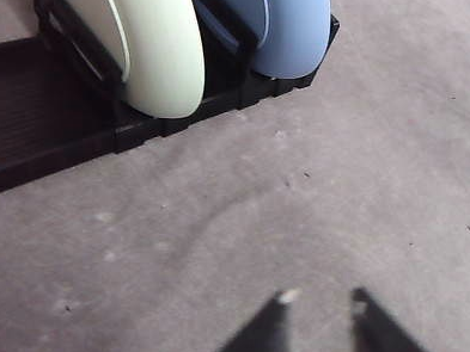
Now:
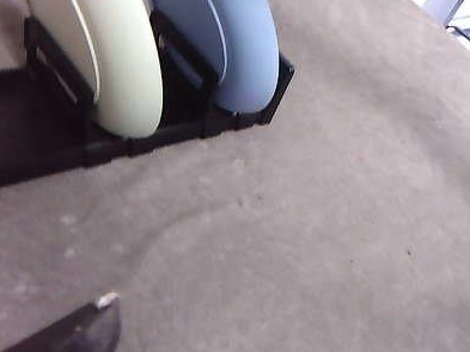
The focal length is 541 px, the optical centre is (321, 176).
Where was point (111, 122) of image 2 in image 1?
[144, 102]
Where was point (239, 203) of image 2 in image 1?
[286, 183]
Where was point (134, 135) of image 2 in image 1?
[171, 116]
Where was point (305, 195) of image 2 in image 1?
[356, 168]
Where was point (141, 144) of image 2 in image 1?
[177, 123]
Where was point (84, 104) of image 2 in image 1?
[111, 82]
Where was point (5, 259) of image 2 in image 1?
[39, 270]
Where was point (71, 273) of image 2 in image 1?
[113, 281]
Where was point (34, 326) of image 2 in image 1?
[78, 347]
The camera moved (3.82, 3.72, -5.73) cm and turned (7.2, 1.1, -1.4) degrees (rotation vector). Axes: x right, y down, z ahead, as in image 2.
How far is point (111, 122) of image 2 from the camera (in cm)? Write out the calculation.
In image 1: (144, 102)
Lens distortion: small
With the camera's turn undone = (144, 102) rotated by (-7.2, -1.1, 1.4) degrees = (135, 166)
Parallax in y = 166 - 122 = 44 px
Pixels from centre = 166 - 176 = -10 px
Depth = (focal length · move down - pixels from centre · move ahead) / parallax = (541 · 3.72 - (-10) · (-5.73)) / 44 = (2012.52 - 57.3) / 44 = 1955.22 / 44 = 44.4 cm
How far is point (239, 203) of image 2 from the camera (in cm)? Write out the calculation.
In image 1: (286, 183)
Lens distortion: small
With the camera's turn undone = (286, 183) rotated by (-7.2, -1.1, 1.4) degrees = (274, 251)
Parallax in y = 251 - 203 = 48 px
Pixels from centre = 251 - 176 = 75 px
Depth = (focal length · move down - pixels from centre · move ahead) / parallax = (541 · 3.72 - 75 · (-5.73)) / 48 = (2012.52 - (-429.75)) / 48 = 2442.27 / 48 = 50.9 cm
